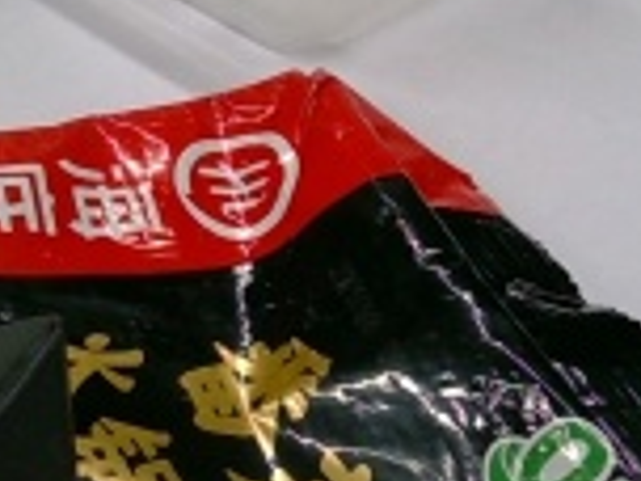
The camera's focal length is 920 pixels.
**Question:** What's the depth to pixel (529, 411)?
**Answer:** Looks like 136 millimeters.

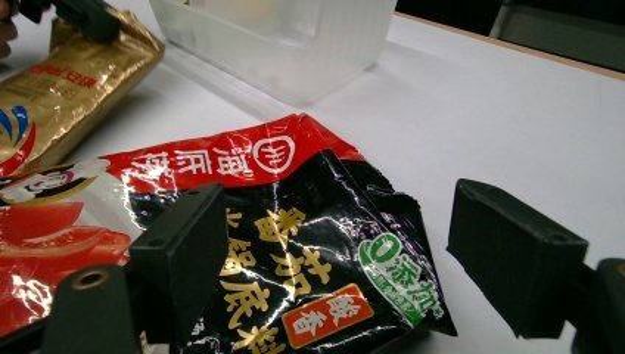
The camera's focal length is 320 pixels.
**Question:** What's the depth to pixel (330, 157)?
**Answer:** Looks like 171 millimeters.

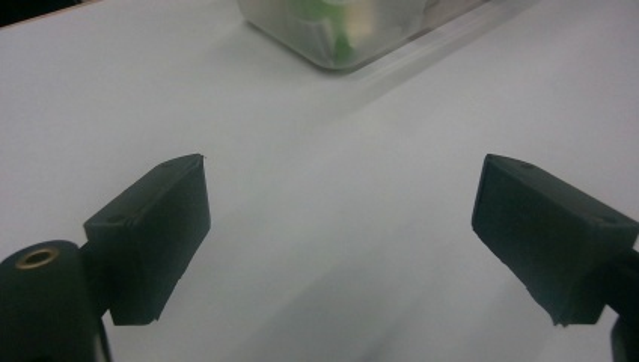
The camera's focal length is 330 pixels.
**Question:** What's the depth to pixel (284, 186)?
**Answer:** Looks like 166 millimeters.

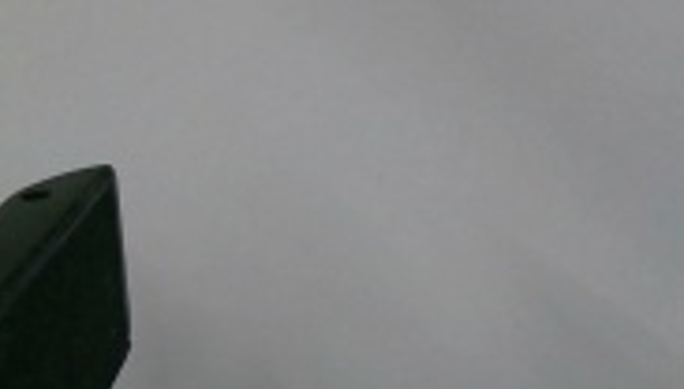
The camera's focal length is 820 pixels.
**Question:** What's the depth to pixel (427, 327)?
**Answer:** Looks like 146 millimeters.

